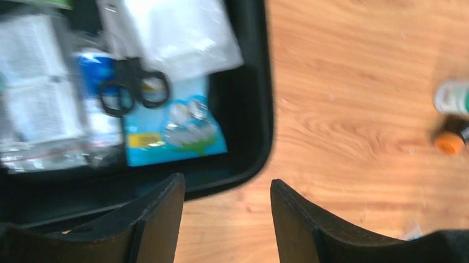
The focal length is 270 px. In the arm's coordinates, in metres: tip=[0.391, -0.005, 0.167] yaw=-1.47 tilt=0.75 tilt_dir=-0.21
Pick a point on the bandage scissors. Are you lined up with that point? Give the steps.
Bandage scissors: at (121, 39)
Spot straight below the gripper: (194, 146)
Gap right in the image ≈ -0.063 m
Gap up in the image ≈ 0.096 m
Image right, in the arm's axes = (cos(yaw), sin(yaw)) = (cos(-1.47), sin(-1.47)) = (0.101, -0.995)
Image up, in the arm's axes = (-sin(yaw), cos(yaw)) = (0.995, 0.101)
Move = gap right · image right + gap up · image up = -0.063 · (0.101, -0.995) + 0.096 · (0.995, 0.101) = (0.089, 0.072) m
Goal = tip + move = (0.391, -0.005) + (0.089, 0.072) = (0.480, 0.067) m
Distance to move = √(0.089² + 0.072²) = 0.114 m
Lined up (within 0.02 m)? 0.114 ≥ 0.02, so no
